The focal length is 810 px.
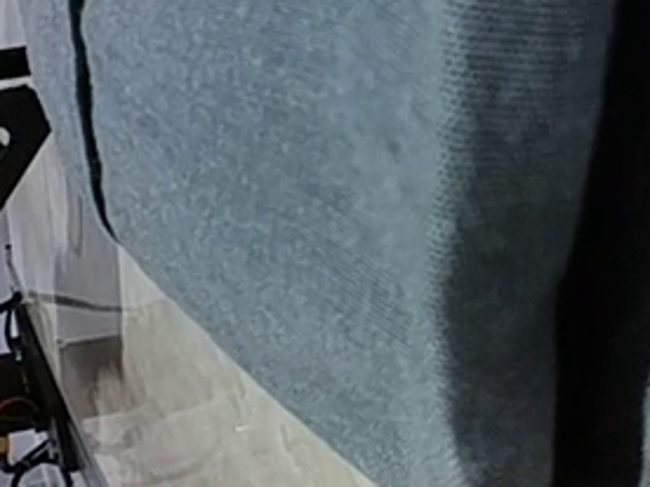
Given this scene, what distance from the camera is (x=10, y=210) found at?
66.5cm

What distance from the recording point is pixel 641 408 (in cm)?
6.6

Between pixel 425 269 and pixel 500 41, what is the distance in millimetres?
20

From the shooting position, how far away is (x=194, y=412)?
224mm

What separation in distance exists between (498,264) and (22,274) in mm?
650

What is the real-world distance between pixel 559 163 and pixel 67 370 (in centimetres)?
46.1

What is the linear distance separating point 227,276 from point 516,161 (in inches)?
3.09

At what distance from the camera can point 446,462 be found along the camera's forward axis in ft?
0.227

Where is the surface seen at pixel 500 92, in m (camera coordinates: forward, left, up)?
(0.055, -0.012, 0.011)

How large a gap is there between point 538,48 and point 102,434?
15.01 inches

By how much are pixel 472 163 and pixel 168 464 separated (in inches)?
9.35

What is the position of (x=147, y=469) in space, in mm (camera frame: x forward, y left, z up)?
(307, 71, -90)

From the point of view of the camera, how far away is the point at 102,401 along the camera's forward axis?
373mm

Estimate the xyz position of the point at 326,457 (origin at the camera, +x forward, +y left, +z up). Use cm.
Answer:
(14.8, 0.1, -4.0)

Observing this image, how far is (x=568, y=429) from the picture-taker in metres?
0.073

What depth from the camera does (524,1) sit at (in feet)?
0.167

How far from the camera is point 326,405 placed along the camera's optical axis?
11.4cm

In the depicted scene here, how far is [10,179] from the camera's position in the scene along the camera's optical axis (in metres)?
0.262
